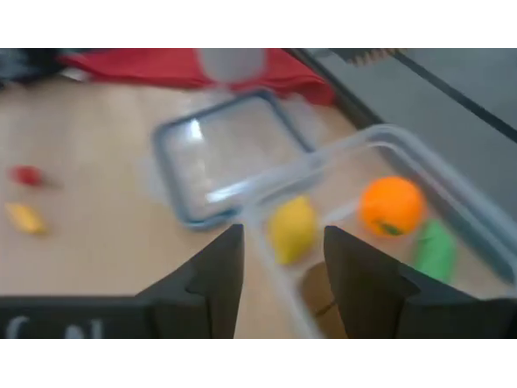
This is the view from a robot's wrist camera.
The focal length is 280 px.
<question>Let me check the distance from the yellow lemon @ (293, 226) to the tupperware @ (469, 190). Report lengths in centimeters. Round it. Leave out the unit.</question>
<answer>14</answer>
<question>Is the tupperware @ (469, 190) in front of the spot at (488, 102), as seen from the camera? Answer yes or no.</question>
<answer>yes</answer>
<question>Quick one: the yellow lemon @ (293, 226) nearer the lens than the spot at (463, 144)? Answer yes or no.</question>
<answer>yes</answer>
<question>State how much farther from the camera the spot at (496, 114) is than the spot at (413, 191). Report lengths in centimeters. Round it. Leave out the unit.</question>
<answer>122</answer>
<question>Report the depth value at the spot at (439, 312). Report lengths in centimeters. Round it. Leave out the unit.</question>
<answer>5</answer>
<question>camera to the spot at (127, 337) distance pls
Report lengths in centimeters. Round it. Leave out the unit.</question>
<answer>4</answer>
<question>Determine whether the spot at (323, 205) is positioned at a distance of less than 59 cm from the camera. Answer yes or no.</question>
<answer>yes</answer>
